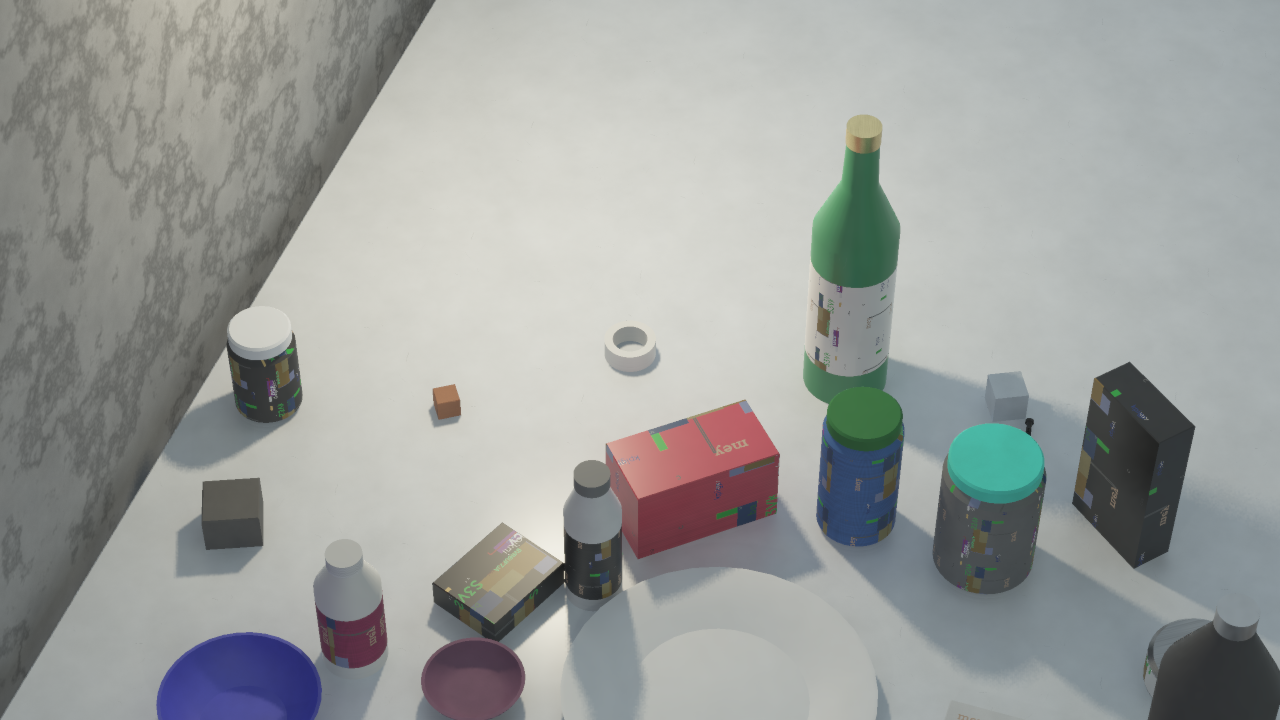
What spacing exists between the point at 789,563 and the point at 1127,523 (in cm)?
28.7

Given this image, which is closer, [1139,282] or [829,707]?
[829,707]

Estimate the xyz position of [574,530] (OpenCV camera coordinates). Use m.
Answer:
(-0.053, 0.139, 2.216)

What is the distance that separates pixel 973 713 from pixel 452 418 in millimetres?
551

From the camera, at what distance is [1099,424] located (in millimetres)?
2273

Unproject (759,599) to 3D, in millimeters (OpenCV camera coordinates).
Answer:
(100, 201, 2275)

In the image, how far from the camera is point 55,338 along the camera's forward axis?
2200 mm

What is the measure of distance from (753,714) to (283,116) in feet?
2.523

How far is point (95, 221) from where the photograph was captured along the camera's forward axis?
7.294 feet

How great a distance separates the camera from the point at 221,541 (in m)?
2.322

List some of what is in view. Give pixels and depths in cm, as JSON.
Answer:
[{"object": "jar", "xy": [264, 364], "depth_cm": 237.4}]

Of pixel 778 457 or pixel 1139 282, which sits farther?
pixel 1139 282

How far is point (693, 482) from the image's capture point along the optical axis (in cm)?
228.0

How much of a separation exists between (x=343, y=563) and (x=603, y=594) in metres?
0.238

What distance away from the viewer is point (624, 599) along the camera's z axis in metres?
2.269

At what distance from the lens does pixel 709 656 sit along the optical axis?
2.245 metres

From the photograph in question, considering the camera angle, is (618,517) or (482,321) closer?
(618,517)

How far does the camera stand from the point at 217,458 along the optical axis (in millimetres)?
2403
